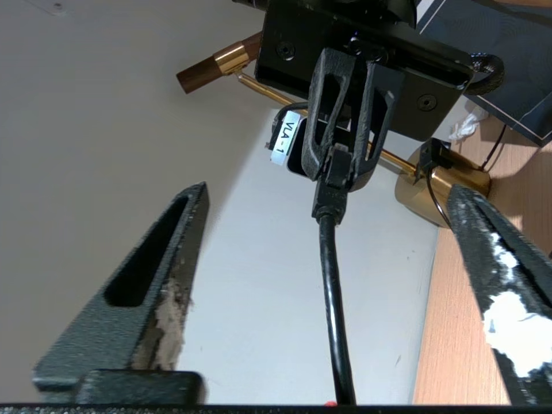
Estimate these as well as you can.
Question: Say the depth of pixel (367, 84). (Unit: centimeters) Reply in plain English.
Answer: Somewhere near 17.0cm.

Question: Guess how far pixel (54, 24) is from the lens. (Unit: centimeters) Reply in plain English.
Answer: 61.9cm.

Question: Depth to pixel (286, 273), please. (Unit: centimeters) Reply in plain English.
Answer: About 57.4cm from the camera.

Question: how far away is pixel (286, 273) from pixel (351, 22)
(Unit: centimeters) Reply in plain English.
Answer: The distance is about 43.9cm.

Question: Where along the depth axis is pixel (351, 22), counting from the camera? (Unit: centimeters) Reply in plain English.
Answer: Looks like 18.0cm.

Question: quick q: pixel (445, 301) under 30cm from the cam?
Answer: No

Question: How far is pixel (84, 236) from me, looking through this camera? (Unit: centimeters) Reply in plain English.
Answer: I'd estimate 50.9cm.

